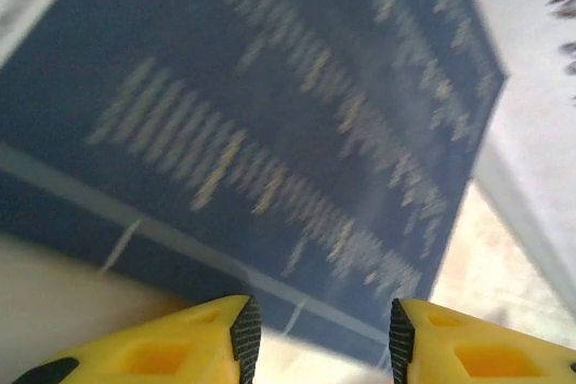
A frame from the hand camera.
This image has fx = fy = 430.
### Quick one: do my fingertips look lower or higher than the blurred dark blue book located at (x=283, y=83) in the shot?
lower

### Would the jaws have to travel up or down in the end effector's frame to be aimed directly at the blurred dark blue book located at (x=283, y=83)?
up

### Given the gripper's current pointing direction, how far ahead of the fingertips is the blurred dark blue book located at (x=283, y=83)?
0.019 meters

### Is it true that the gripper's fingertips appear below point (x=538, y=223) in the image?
yes

